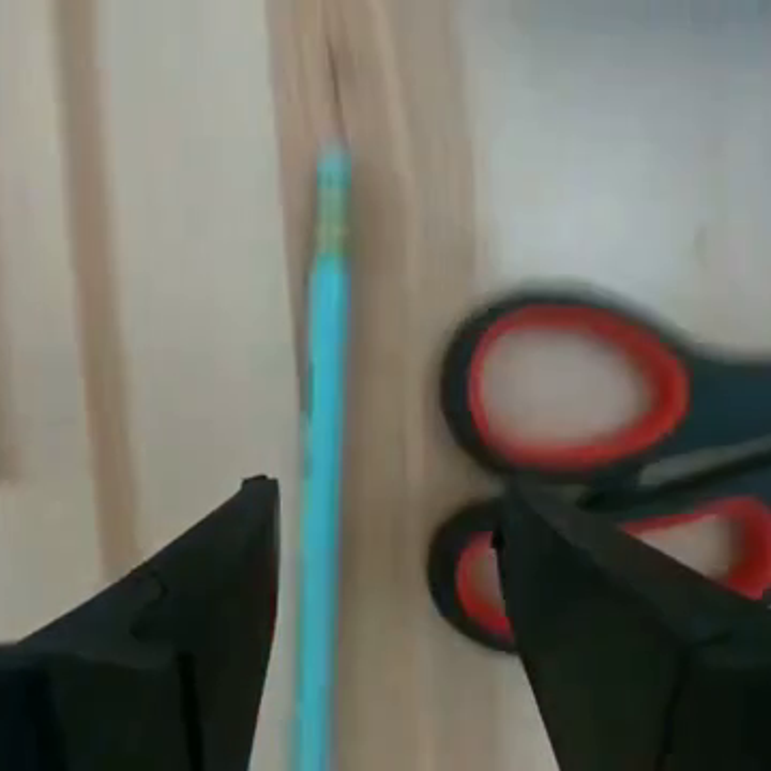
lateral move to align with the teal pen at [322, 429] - Left 1.1cm
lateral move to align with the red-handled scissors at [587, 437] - Right 4.3cm
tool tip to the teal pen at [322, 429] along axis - 3.2cm
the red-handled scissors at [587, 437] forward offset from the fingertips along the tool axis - 3.4cm
